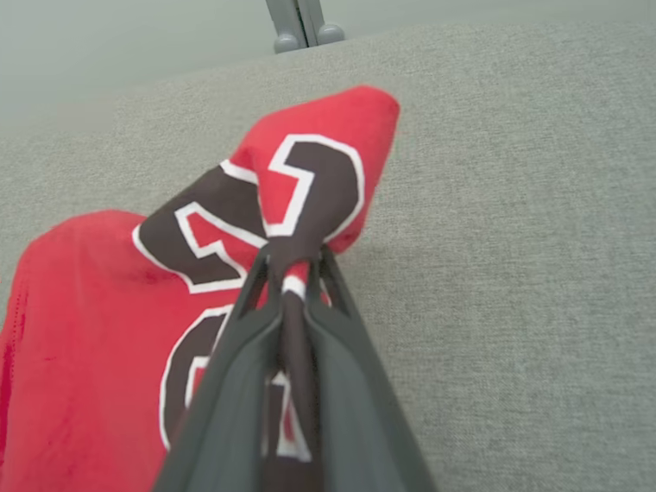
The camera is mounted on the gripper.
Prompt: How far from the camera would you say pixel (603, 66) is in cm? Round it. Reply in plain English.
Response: Depth: 26 cm.

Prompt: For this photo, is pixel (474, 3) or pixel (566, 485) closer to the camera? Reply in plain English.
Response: pixel (566, 485)

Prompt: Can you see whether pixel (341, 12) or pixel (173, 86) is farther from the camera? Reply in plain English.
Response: The farther one is pixel (341, 12).

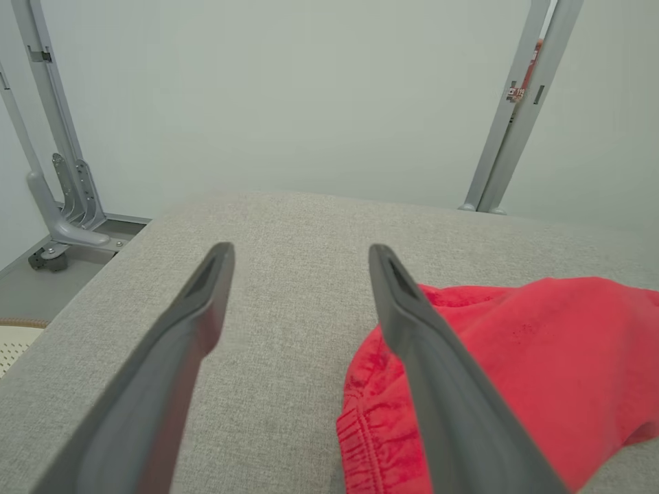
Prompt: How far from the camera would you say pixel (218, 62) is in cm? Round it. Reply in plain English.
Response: Depth: 66 cm.

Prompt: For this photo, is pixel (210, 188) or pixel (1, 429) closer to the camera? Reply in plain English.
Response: pixel (1, 429)

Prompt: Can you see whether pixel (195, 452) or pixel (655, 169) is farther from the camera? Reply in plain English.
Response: The farther one is pixel (655, 169).

